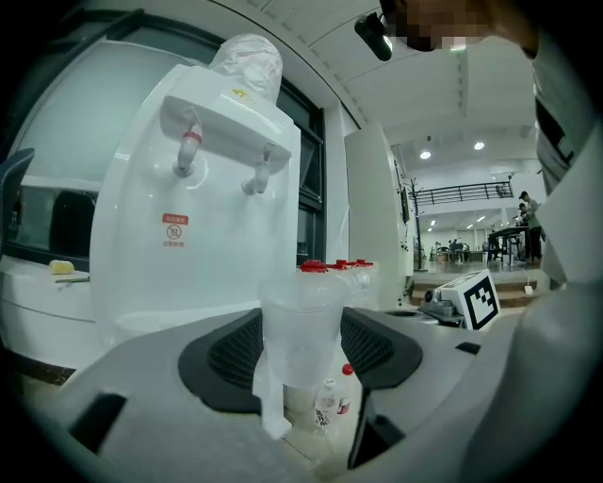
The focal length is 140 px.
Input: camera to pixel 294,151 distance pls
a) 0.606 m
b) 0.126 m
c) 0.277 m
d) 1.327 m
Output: c
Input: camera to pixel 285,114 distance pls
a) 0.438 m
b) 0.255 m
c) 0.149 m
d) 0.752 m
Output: b
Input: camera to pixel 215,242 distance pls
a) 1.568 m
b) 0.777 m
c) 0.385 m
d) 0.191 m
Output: d
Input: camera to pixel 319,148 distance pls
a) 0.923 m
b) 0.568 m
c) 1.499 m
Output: c
